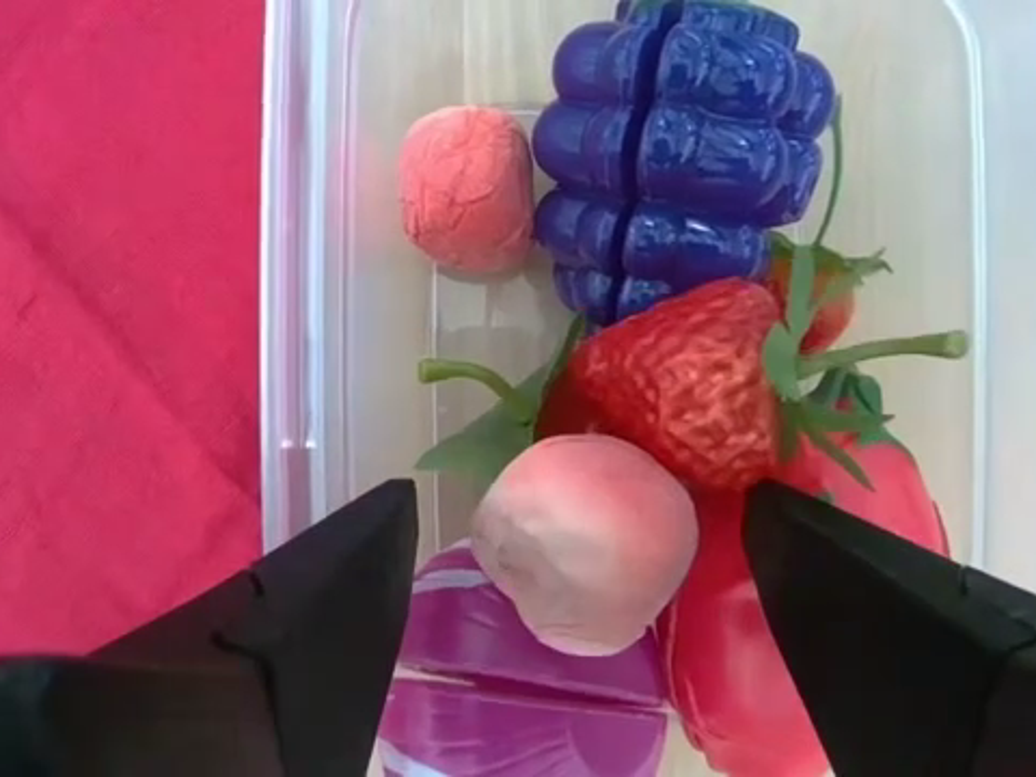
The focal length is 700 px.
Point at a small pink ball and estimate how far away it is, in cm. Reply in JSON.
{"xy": [469, 193], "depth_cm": 12.0}
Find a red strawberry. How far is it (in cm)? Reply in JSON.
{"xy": [691, 387], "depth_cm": 9.8}
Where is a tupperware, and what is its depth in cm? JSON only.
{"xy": [305, 324], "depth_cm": 14.1}
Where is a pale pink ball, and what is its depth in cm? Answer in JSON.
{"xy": [585, 547], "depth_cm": 8.9}
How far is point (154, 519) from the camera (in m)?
0.137
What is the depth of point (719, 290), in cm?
10.5
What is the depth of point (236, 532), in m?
0.138
